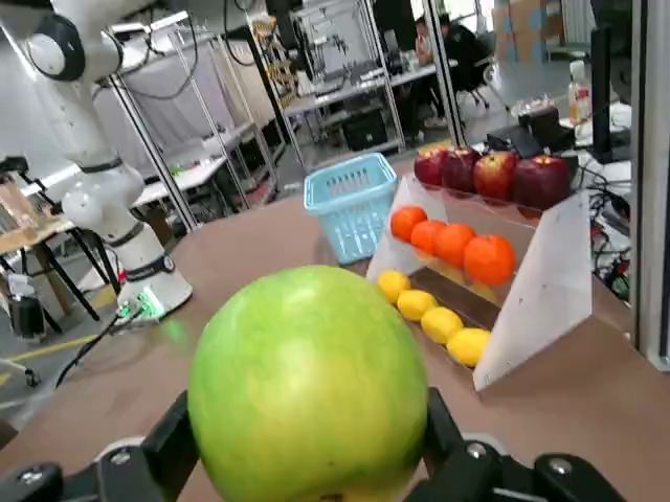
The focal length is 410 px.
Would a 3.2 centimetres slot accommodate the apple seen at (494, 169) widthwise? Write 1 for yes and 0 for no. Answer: 0
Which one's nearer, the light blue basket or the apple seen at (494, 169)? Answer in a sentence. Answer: It looks like the apple is nearer.
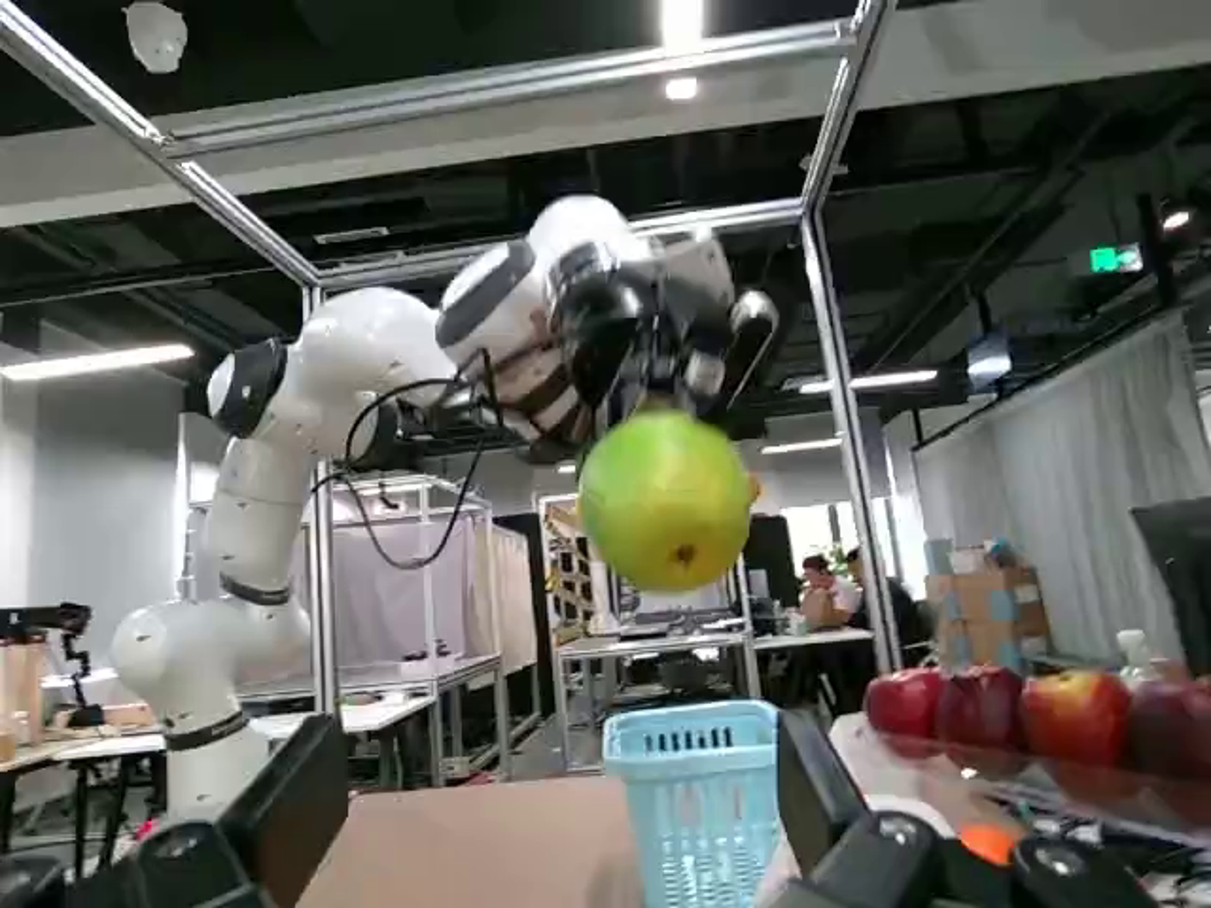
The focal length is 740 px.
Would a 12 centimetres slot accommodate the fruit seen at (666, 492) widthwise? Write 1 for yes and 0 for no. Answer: 1
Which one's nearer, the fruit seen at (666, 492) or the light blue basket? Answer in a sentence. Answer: It looks like the fruit is nearer.
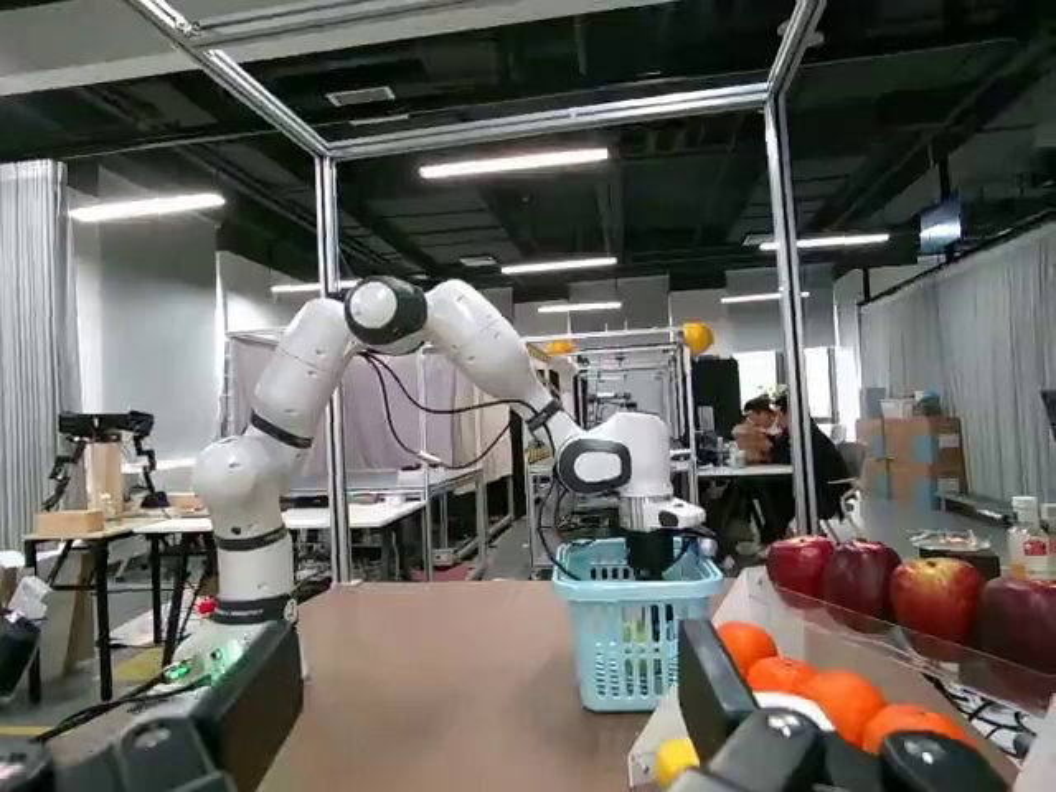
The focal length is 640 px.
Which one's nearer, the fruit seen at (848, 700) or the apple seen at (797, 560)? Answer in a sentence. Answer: It looks like the fruit is nearer.
